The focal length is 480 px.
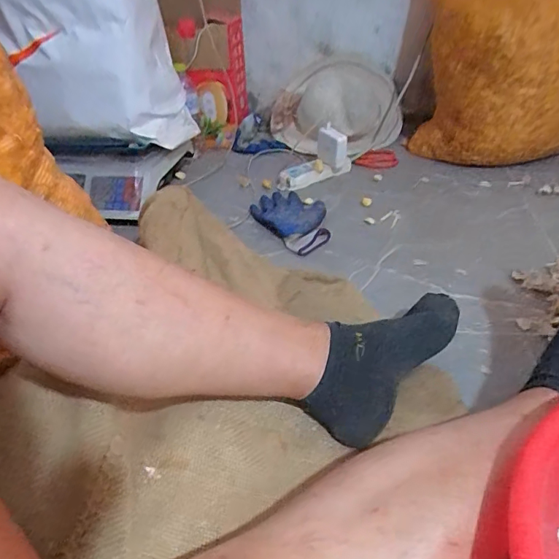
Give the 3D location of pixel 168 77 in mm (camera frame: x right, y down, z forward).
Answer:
(-239, -433, 1032)

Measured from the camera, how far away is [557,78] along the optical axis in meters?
0.952

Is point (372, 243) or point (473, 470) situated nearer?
point (473, 470)

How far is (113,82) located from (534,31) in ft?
2.626

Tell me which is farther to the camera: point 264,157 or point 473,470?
point 264,157

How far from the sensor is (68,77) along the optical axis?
0.912 meters

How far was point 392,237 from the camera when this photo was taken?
923 mm

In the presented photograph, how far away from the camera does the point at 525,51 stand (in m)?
0.909

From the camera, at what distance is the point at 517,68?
94.2 cm

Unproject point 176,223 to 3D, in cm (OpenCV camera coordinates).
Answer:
(-15.8, -8.6, 74.0)

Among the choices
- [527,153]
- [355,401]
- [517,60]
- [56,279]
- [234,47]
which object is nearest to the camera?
[56,279]

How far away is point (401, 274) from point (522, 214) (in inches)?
14.54

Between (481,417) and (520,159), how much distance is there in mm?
875

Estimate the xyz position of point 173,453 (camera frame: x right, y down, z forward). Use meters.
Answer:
(-0.105, 0.172, 0.476)

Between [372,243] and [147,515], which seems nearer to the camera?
[147,515]

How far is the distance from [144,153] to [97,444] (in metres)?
0.704

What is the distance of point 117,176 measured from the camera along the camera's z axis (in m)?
1.004

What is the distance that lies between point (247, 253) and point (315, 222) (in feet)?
0.880

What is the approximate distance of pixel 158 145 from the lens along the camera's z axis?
1.020 m

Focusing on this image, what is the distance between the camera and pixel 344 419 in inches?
20.73

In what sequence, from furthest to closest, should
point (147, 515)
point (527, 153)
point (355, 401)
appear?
point (527, 153) > point (355, 401) > point (147, 515)

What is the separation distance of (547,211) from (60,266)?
3.006ft

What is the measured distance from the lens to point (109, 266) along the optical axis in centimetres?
39.5
